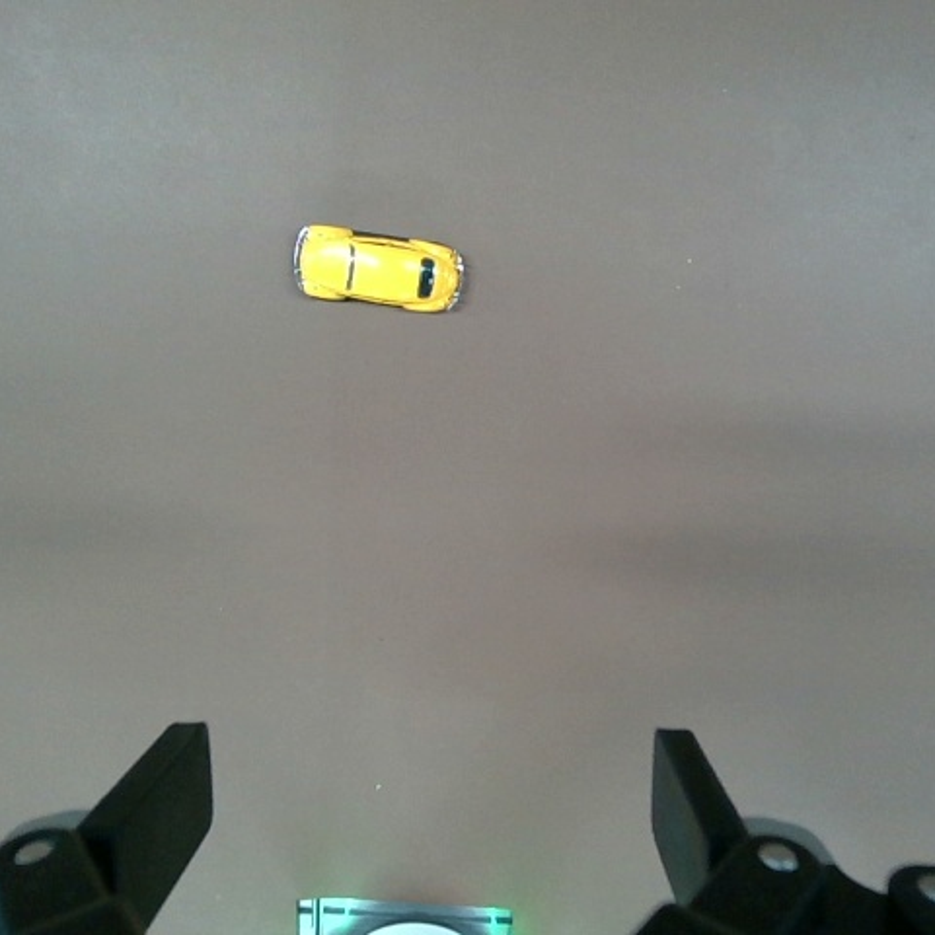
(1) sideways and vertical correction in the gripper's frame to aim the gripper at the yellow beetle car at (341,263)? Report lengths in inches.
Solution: left by 3.2 in, up by 6.1 in
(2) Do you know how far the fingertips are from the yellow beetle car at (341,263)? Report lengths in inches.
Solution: 15.4 in
